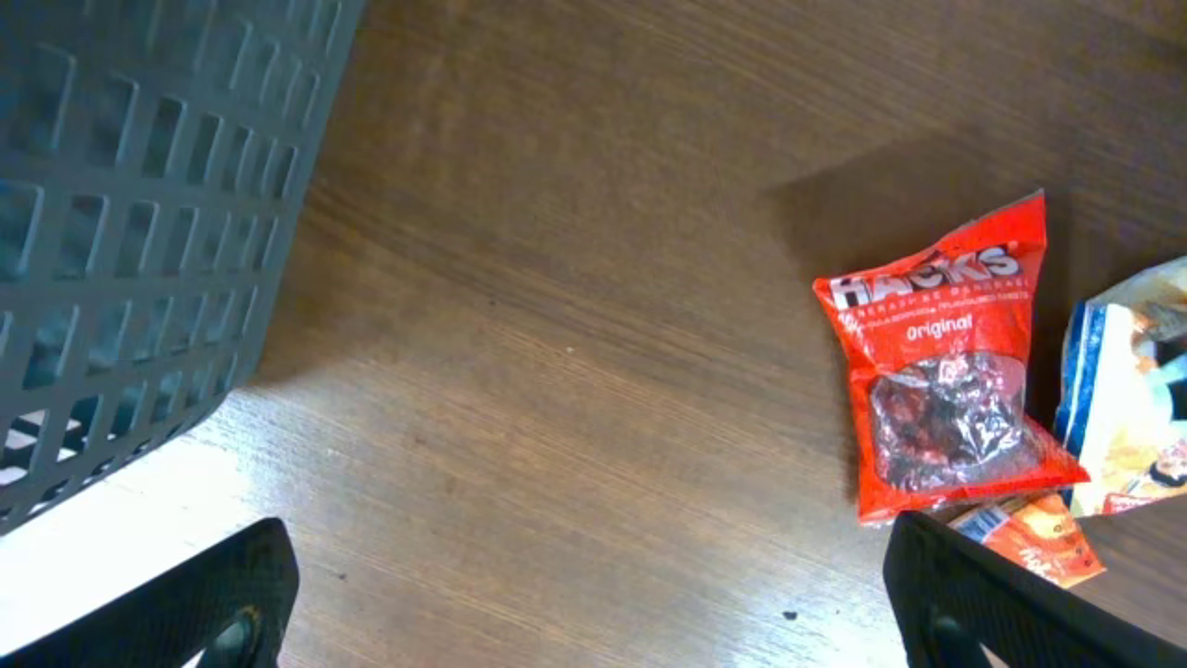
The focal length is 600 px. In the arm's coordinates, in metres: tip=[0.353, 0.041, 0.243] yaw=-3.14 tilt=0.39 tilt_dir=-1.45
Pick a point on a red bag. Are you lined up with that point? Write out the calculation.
Red bag: at (930, 314)
Where the gripper would land: (613, 363)
Offset right in the picture ≈ 0.157 m
Offset up in the picture ≈ 0.032 m
Picture right, in the arm's axes = (cos(yaw), sin(yaw)) = (cos(-3.14), sin(-3.14)) = (-1.000, -0.002)
Picture up, in the arm's axes = (-sin(yaw), cos(yaw)) = (0.002, -1.000)
Move = offset right · picture right + offset up · picture up = 0.157 · (-1.000, -0.002) + 0.032 · (0.002, -1.000) = (-0.157, -0.032) m
Target = tip + move = (0.353, 0.041) + (-0.157, -0.032) = (0.196, 0.009) m
Length of the move = √((-0.157)² + (-0.032)²) = 0.160 m
Lined up (within 0.02 m)? 0.160 ≥ 0.02, so no
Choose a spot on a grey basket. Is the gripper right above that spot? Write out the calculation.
Grey basket: at (167, 93)
Where the gripper would land: (613, 363)
Offset right in the picture ≈ -0.147 m
Offset up in the picture ≈ 0.103 m
Picture right, in the arm's axes = (cos(yaw), sin(yaw)) = (cos(-3.14), sin(-3.14)) = (-1.000, -0.002)
Picture up, in the arm's axes = (-sin(yaw), cos(yaw)) = (0.002, -1.000)
Move = offset right · picture right + offset up · picture up = -0.147 · (-1.000, -0.002) + 0.103 · (0.002, -1.000) = (0.147, -0.103) m
Target = tip + move = (0.353, 0.041) + (0.147, -0.103) = (0.500, -0.062) m
Length of the move = √(0.147² + (-0.103)²) = 0.179 m
Lined up (within 0.02 m)? 0.179 ≥ 0.02, so no
